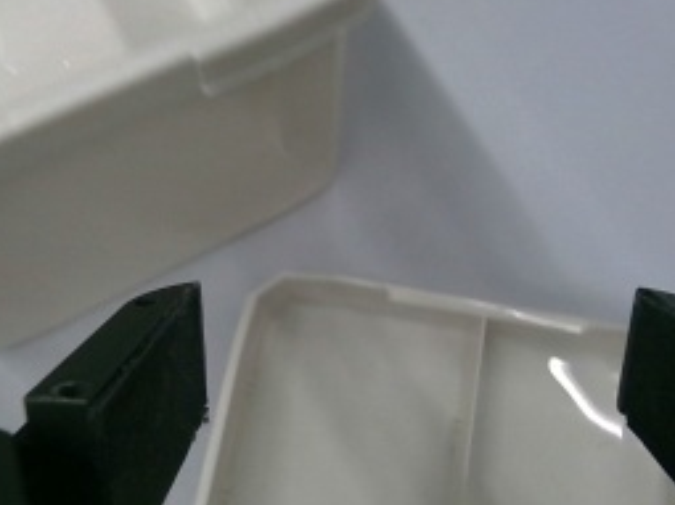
Q: Where in the image do you see any box, and how far from the camera (in mm)?
A: column 62, row 157, 140 millimeters
Q: what is distance between the surface at column 604, row 493 and the surface at column 620, row 80
Answer in a sentence.
A: The estimated distance from the surface at column 620, row 80 to the surface at column 604, row 493 is 180 millimeters.
Q: Locate any tray and estimate the distance from the camera (mm).
A: column 432, row 445, 215 millimeters
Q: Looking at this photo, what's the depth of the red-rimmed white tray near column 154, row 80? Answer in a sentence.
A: This image doesn't seem to have a red-rimmed white tray in it.
